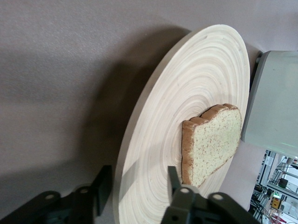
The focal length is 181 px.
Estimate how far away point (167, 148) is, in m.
0.23
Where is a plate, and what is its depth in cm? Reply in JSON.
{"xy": [195, 84], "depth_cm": 22.4}
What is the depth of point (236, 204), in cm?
10.1
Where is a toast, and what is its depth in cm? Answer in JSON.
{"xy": [214, 144], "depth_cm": 28.1}
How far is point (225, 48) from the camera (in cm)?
22.3
